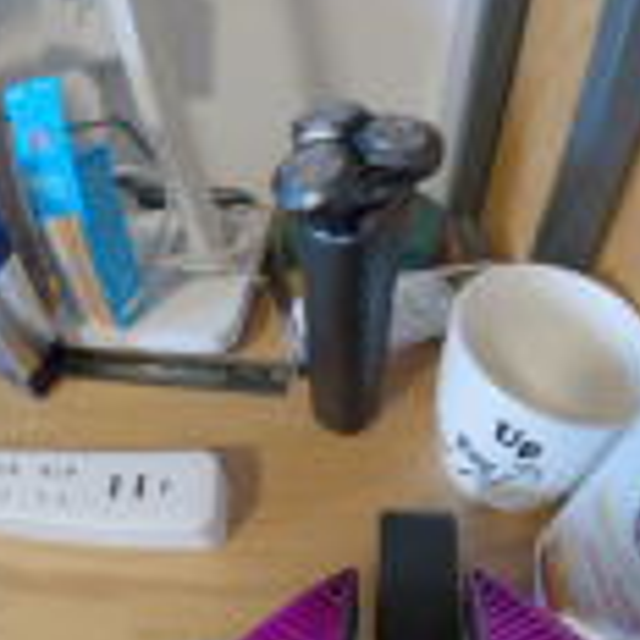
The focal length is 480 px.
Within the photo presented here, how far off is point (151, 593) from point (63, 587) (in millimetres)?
54

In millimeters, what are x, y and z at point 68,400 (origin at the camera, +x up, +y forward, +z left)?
(-45, 279, 165)

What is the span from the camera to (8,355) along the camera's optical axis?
9.76 inches

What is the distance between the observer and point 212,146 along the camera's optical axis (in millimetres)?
404

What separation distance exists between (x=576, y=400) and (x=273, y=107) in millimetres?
329

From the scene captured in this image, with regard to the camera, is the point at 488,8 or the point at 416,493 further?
the point at 488,8

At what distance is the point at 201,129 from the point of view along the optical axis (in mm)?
392

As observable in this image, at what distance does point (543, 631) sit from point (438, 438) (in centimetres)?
15.4

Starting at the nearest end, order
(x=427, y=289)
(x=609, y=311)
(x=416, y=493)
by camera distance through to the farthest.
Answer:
(x=609, y=311) < (x=416, y=493) < (x=427, y=289)

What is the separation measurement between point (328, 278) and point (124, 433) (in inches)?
6.35

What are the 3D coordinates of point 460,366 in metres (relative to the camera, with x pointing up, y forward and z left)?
(-0.017, 0.180, -0.054)

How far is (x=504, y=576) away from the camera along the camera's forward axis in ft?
0.624

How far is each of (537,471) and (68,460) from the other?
22.3 cm

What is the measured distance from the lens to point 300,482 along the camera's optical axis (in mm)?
235

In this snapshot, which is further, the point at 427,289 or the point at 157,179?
the point at 157,179

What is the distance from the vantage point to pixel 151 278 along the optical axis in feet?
1.032

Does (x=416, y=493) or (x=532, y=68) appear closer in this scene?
(x=416, y=493)

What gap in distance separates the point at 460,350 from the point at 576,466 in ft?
0.215

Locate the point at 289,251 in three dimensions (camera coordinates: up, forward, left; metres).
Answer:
(0.049, 0.340, 0.022)

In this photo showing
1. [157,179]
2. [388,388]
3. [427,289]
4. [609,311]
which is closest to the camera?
[609,311]

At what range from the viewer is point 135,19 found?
0.201 metres

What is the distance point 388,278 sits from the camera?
0.626 ft

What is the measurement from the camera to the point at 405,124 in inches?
5.96
